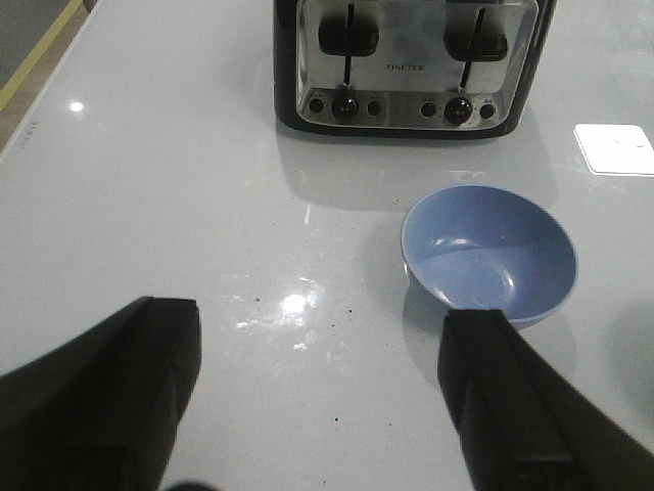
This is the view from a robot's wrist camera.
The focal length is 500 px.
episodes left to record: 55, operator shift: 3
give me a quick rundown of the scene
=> Two dark gripper fingers reach in from the bottom over a shiny white tabletop. A blue bowl sits near the right finger, and a black and silver toaster stands at the back. A small white square lies at the right, and a bit of yellow striped floor shows in the top left corner.
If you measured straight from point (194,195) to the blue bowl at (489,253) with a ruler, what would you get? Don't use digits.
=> Twenty-eight centimetres
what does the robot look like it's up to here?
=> Probably reaching for or placing a bowl
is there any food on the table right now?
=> No, there's no food visible on the table.
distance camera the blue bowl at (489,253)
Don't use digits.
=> Forty-four centimetres
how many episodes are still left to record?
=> 55 episodes
